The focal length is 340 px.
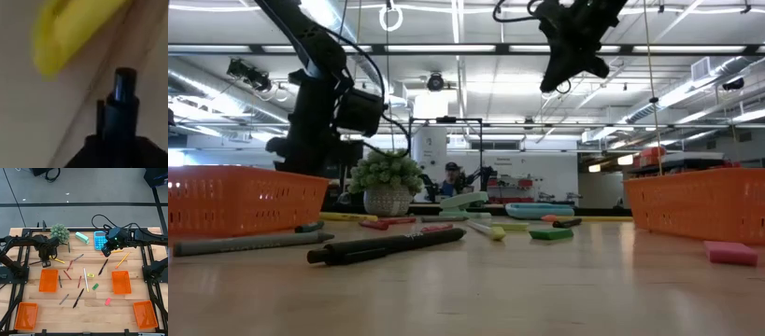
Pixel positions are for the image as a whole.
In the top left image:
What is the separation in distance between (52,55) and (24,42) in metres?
0.01

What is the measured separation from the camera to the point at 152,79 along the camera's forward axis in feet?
0.37

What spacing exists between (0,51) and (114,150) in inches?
1.87

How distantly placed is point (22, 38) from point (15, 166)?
0.173 feet

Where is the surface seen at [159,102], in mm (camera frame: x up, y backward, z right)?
(-6, -116, 26)

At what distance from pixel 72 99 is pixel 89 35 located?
2.7 centimetres

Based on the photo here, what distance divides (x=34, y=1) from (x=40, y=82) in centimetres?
2.7

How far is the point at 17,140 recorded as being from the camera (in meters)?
0.12

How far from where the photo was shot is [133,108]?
0.315 ft

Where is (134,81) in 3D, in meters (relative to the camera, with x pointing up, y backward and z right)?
(0.001, -0.095, 0.014)

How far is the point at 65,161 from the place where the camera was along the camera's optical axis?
129 millimetres

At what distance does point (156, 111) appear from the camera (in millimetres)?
118

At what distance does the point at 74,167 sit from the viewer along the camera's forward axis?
8.1 cm

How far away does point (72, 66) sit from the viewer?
0.11 meters

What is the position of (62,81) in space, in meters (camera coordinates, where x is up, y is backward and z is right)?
(0.001, -0.113, -0.007)

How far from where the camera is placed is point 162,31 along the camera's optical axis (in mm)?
104

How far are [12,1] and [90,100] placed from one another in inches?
1.61

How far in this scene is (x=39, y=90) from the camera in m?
0.11
